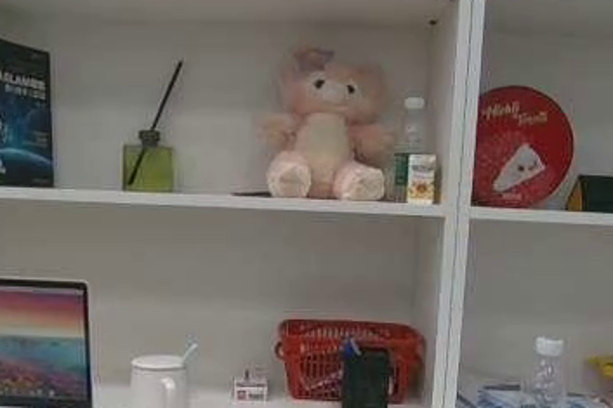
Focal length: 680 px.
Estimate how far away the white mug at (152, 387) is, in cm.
99.0
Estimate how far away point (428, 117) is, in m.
1.222
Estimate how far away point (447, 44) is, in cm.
110.4
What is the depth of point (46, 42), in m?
1.274
